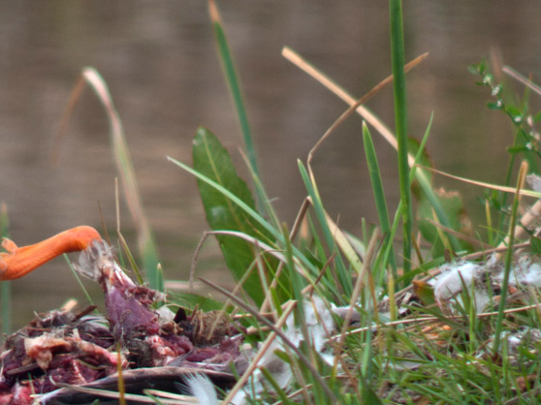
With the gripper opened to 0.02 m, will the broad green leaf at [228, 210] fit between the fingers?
no
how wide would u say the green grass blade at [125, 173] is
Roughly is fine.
0.01 m
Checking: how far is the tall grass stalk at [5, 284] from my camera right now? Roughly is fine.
0.85 m
